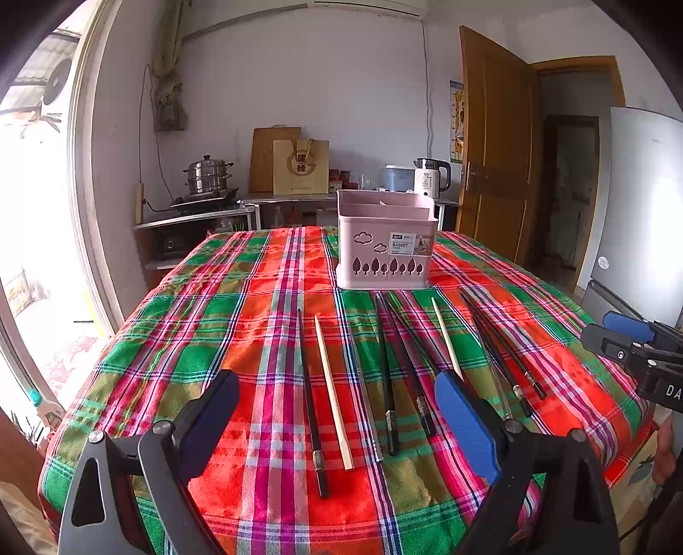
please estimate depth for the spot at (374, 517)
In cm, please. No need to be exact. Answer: approximately 12 cm
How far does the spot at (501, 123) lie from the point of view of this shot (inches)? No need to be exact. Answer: approximately 44 in
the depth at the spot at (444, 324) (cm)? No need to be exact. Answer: approximately 31 cm
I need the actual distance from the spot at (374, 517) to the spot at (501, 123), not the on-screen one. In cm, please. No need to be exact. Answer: approximately 188 cm
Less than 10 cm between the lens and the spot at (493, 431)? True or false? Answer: true
